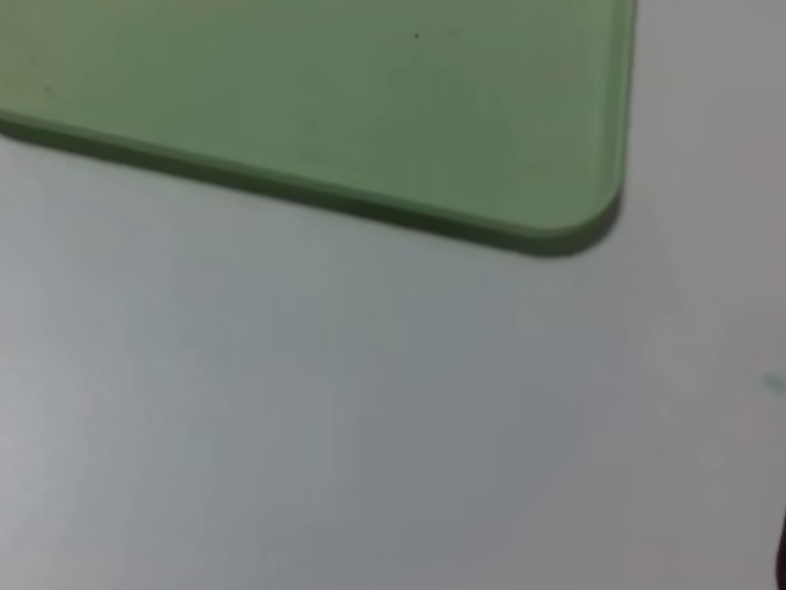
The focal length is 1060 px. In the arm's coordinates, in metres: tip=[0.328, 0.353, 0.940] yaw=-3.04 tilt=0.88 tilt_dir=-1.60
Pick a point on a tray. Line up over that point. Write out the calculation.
Tray: pixel (328, 2)
Where the gripper would land: below the picture
Gap right in the picture: about 0.048 m
Gap up in the picture: about 0.280 m
Picture right, in the arm's axes = (cos(yaw), sin(yaw)) = (cos(-3.04), sin(-3.04)) = (-0.995, -0.101)
Picture up, in the arm's axes = (-sin(yaw), cos(yaw)) = (0.101, -0.995)
Move = gap right * picture right + gap up * picture up = 0.048 * (-0.995, -0.101) + 0.280 * (0.101, -0.995) = (-0.019, -0.283) m
Target = tip + move = (0.328, 0.353) + (-0.019, -0.283) = (0.309, 0.070) m
Distance to move = sqrt((-0.019)^2 + (-0.283)^2) = 0.284 m
Lined up before moving (within 0.02 m)? 0.284 >= 0.02, so no
